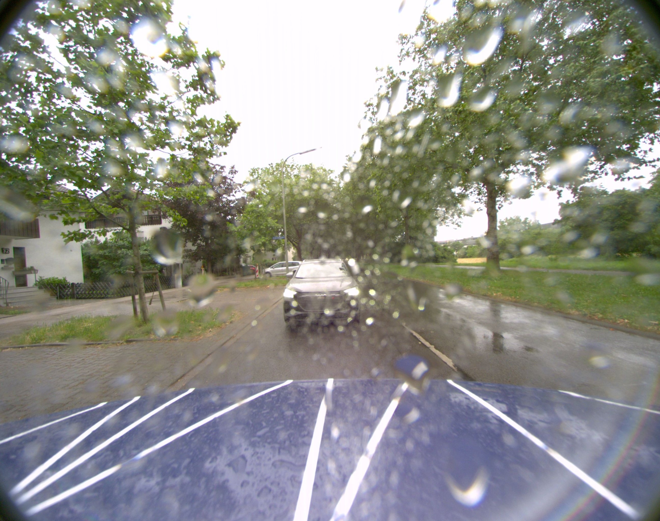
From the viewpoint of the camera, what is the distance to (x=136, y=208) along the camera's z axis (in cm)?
598

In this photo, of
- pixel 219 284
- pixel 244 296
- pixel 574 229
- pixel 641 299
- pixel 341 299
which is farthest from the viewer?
pixel 574 229

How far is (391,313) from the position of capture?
23.2 ft

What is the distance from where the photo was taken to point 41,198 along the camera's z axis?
149 inches

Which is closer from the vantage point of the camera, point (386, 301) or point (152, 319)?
point (152, 319)

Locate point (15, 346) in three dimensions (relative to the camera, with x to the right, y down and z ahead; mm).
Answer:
(-6773, 1796, 4970)

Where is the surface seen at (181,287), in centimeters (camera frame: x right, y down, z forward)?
(-1087, 178, 1681)

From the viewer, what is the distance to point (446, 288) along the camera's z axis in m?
11.3

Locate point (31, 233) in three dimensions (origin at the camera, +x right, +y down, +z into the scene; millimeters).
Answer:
(-15030, -1502, 11613)

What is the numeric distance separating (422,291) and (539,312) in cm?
524

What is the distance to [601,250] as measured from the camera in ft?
73.7

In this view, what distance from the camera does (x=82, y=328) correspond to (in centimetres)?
616

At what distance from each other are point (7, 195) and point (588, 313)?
11.3 m

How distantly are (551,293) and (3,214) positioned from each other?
13.8 meters

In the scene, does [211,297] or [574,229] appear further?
[574,229]

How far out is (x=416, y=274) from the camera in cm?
1808

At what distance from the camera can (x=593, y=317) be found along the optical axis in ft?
17.0

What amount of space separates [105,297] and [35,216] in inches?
352

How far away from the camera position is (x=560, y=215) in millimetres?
24931

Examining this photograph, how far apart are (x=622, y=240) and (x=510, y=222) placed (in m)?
56.8

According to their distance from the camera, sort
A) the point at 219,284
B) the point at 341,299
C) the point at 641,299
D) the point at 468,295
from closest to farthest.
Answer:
1. the point at 341,299
2. the point at 641,299
3. the point at 468,295
4. the point at 219,284

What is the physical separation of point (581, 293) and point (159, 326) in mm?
12328

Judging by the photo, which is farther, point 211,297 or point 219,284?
point 219,284
